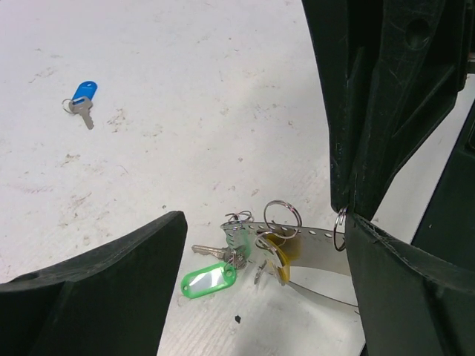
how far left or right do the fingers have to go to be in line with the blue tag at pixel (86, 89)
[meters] For the blue tag at pixel (86, 89): 0.24 m left.
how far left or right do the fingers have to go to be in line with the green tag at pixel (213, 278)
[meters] For the green tag at pixel (213, 278): 0.05 m left.
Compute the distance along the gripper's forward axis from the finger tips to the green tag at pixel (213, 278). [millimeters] About 31 mm, forward only.
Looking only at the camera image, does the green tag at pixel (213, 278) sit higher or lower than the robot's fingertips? In the camera image, the green tag at pixel (213, 278) appears lower than the robot's fingertips.
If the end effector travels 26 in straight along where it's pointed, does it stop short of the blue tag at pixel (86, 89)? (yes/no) No.
